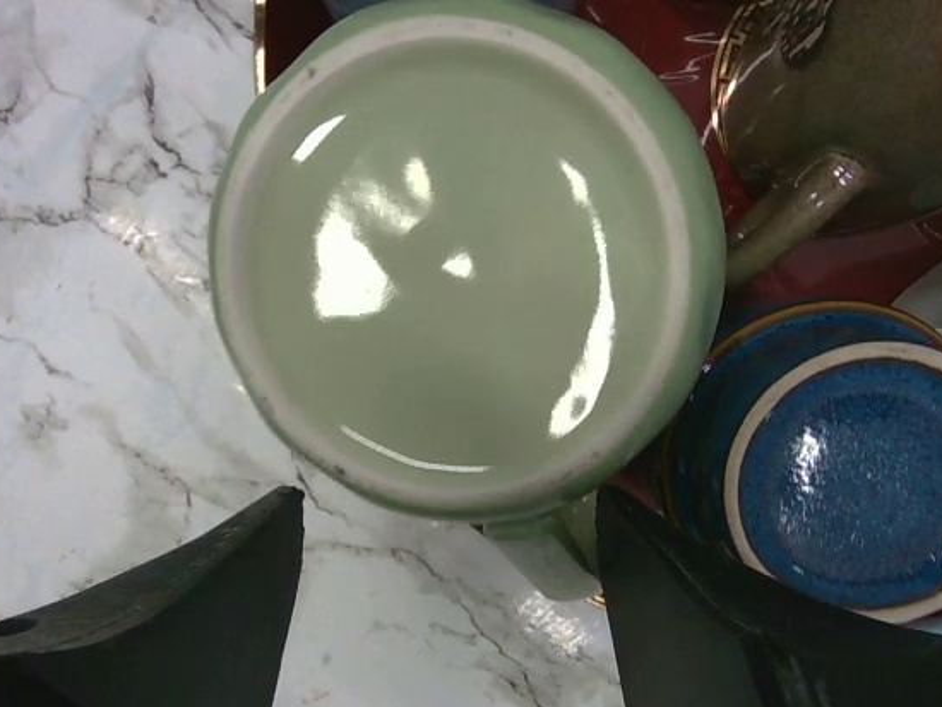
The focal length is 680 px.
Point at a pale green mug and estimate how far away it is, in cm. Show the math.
Pixel: (466, 230)
Opposite edges: (231, 152), (698, 371)
Size in the image = √((698 - 231)² + (371 - 152)²) = 516 px
Real size ≈ 7.6 cm
Distance from the camera = focal length · real size / size in the image = 680 · 7.6 / 516 = 10.0 cm
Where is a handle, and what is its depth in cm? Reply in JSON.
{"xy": [802, 206], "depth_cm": 14.1}
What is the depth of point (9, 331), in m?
0.211
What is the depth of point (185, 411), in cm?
21.0
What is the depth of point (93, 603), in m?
0.084
